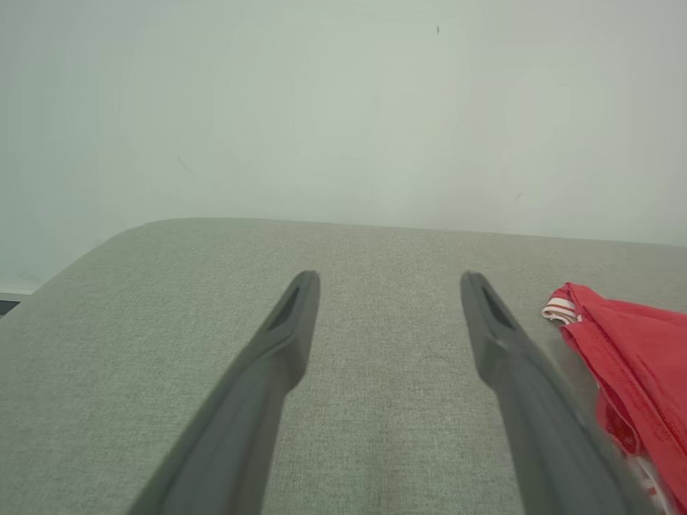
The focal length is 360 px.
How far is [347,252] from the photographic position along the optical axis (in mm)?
390

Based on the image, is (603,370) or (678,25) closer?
(603,370)

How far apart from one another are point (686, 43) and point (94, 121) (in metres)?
0.945

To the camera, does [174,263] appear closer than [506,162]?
Yes

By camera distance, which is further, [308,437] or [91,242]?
[91,242]

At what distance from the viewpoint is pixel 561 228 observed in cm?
63.1

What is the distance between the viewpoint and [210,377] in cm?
24.2

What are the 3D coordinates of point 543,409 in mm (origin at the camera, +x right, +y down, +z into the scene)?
(38, 29, 62)

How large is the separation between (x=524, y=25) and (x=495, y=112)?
0.400 feet

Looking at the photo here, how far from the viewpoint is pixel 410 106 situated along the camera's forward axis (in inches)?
22.11

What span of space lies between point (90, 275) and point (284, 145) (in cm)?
34.9

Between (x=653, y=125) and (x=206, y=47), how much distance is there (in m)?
0.725

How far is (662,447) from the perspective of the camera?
0.163 meters

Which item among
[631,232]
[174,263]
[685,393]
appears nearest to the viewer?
[685,393]

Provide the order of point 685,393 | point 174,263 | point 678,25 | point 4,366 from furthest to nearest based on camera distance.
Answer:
point 678,25 → point 174,263 → point 4,366 → point 685,393

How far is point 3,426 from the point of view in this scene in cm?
21.5

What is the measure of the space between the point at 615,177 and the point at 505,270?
41.5 centimetres

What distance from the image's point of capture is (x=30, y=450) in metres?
0.201

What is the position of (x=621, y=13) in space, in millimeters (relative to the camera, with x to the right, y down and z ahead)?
(406, -361, 475)

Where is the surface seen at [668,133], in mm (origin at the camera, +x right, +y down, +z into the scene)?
(549, -212, 539)

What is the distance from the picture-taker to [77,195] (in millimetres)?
675

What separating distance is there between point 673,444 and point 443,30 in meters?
0.557

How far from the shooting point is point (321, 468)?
0.617ft
